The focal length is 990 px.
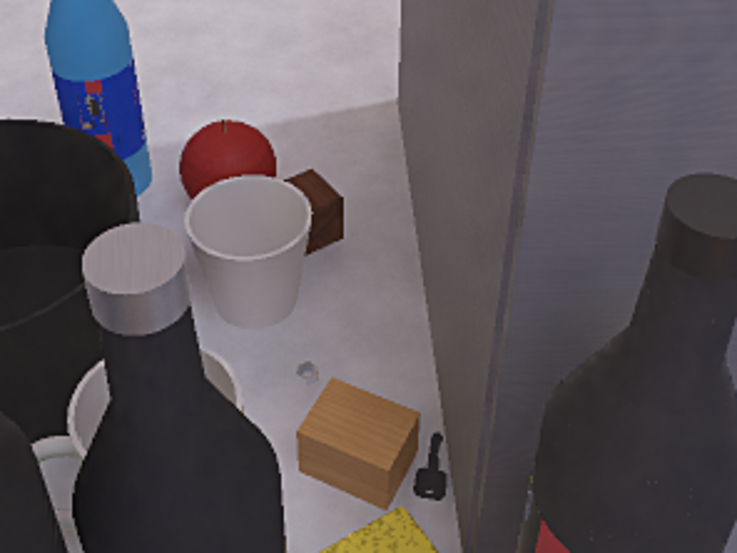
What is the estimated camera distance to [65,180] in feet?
2.201

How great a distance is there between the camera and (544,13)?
0.318 metres

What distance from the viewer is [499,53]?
384 millimetres

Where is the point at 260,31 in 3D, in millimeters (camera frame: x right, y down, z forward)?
(-106, -240, 942)

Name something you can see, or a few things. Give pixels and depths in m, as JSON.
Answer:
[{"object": "bottle", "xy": [90, 43], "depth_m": 0.659}]

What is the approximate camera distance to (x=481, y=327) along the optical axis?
0.458 meters

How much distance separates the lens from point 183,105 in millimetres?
852

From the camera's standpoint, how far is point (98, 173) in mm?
648

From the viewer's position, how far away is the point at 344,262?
0.716 meters

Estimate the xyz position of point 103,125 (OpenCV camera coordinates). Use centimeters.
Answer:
(-19.4, -11.0, 70.5)

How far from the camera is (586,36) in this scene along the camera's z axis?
317mm
